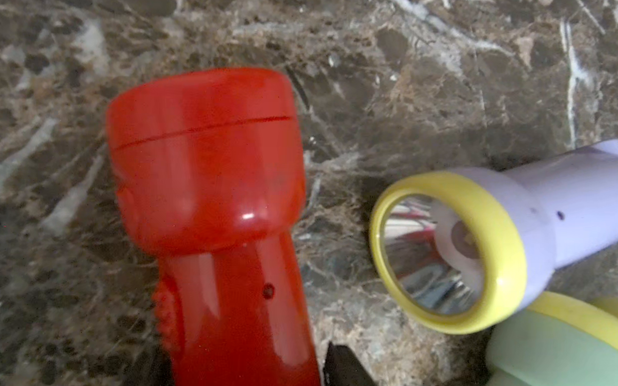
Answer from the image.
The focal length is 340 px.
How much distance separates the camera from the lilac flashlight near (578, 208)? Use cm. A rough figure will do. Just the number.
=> 13
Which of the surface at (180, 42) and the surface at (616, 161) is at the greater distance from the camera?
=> surface at (616, 161)
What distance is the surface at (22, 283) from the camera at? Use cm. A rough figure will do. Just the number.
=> 8
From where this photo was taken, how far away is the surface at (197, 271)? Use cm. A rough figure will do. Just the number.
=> 7
